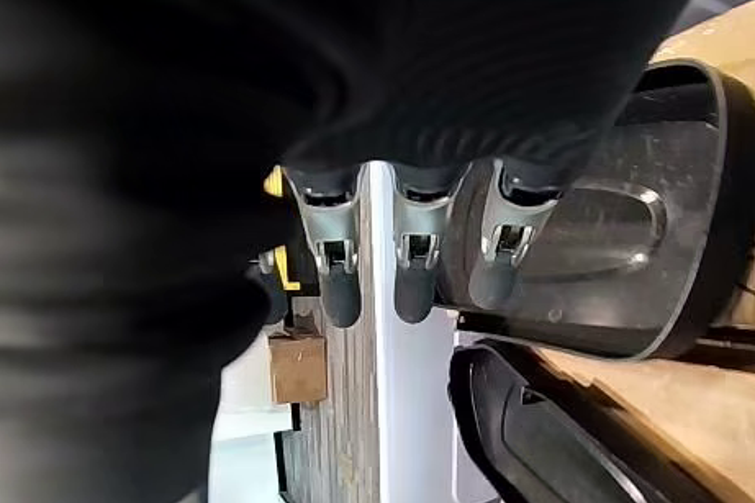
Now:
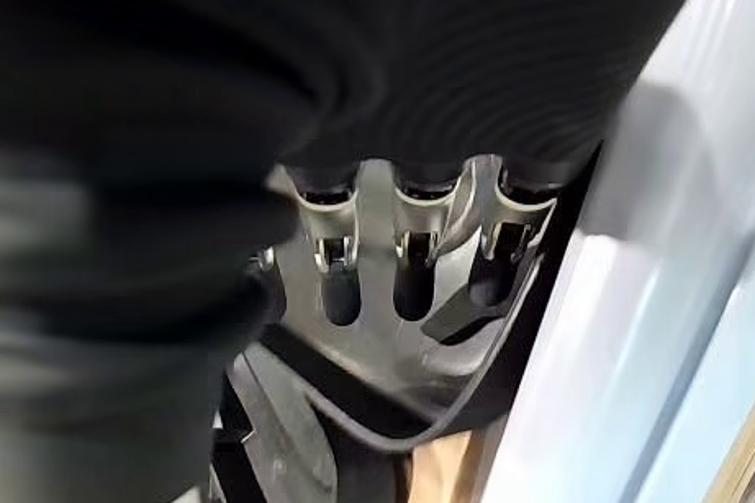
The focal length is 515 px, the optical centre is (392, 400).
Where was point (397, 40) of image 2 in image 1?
on the gripper
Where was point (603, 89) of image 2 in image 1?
on the gripper
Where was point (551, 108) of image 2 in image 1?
on the gripper
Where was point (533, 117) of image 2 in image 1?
on the gripper
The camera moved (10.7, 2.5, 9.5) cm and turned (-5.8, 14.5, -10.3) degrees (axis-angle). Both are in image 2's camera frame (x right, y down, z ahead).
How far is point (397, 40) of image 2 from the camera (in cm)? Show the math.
Same point in image 1: it moves with the camera, so can't triangulate
Estimated depth ≈ 5.5 cm
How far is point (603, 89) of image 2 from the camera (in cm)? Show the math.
Same point in image 1: it moves with the camera, so can't triangulate
Estimated depth ≈ 7.1 cm
